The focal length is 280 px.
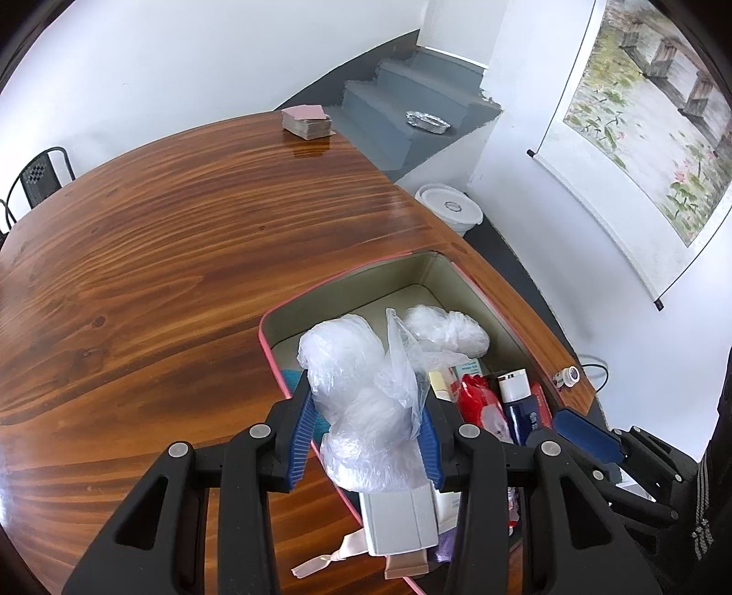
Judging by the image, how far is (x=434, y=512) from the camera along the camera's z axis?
0.384 ft

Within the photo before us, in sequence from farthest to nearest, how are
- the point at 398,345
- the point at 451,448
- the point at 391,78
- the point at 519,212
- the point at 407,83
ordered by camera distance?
the point at 391,78
the point at 407,83
the point at 519,212
the point at 398,345
the point at 451,448

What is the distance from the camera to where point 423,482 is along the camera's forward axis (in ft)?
0.316

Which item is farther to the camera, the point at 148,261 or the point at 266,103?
the point at 266,103

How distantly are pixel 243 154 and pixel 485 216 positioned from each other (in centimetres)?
121.0

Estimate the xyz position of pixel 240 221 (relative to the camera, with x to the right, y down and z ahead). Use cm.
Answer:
(-15.1, -10.6, 32.0)

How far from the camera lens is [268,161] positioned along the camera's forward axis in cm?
40.9

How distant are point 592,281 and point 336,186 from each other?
994 millimetres

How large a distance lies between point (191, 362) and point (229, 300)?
0.240 ft

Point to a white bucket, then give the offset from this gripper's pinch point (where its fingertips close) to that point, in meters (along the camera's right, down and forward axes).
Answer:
(451, 211), offset (0.388, -0.443, 0.992)

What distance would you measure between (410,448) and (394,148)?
4.312ft

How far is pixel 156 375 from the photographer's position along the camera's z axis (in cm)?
20.2

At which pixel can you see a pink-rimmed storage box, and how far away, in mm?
(348, 275), 225 mm

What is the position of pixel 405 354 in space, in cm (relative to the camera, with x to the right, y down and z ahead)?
(1.7, 1.8, 10.6)

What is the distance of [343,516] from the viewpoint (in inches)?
6.66

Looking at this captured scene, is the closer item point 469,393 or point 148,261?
point 469,393

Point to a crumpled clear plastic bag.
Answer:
[362, 389]

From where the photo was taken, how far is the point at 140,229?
29.5cm

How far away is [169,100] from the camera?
1036mm

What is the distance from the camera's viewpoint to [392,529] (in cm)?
11.1
